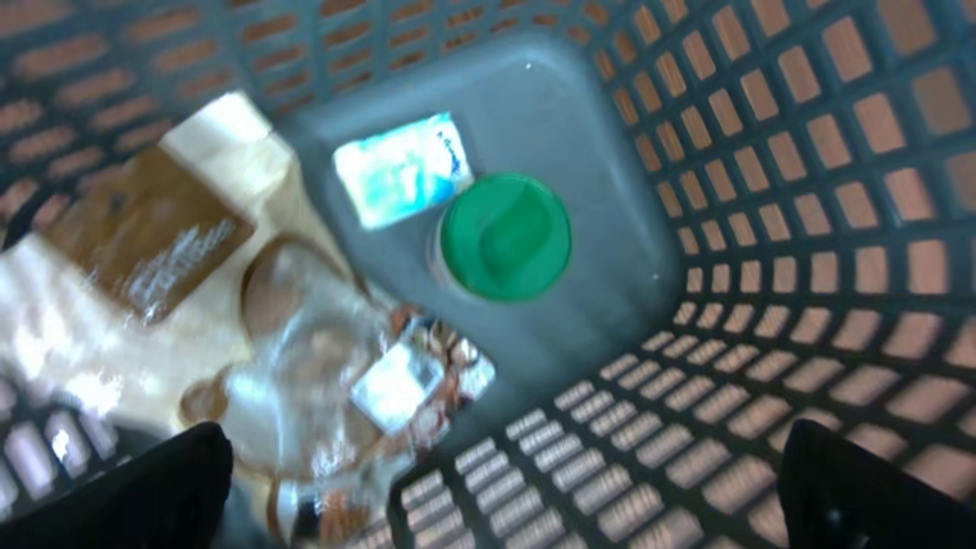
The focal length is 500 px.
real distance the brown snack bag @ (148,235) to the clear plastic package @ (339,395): 12 cm.
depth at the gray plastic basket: 27 cm.
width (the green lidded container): 7 cm.
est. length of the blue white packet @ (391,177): 7 cm.
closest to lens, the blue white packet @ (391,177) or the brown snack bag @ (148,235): The brown snack bag.
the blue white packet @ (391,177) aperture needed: 5 cm.
